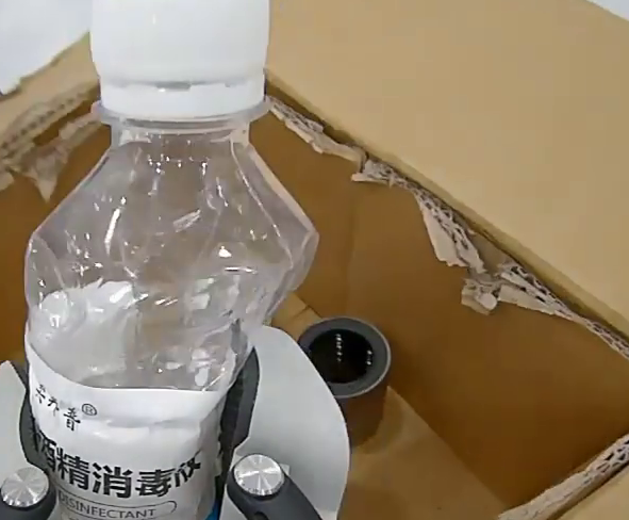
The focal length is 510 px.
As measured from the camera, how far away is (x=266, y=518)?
0.077 metres

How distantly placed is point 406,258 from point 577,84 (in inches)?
3.68

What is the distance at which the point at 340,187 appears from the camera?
26.0 centimetres

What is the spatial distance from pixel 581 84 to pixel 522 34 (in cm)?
3.8

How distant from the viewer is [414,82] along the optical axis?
253 mm

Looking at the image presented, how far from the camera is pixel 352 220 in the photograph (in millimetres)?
268

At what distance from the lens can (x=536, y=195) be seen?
0.212 meters

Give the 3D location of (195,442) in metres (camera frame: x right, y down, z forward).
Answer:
(-0.024, 0.037, 0.098)

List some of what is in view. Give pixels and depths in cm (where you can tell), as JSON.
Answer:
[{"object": "box", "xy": [594, 158], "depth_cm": 21.8}, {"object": "clear plastic bottle", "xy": [159, 320]}]

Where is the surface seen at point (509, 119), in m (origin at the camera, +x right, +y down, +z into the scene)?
(0.073, -0.054, 0.234)

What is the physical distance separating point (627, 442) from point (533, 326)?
2.09 inches

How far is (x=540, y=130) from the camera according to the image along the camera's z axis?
0.750ft

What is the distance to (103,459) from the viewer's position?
9.0 cm

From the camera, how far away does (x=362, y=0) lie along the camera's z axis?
0.954 ft

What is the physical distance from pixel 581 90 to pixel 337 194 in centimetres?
10.4
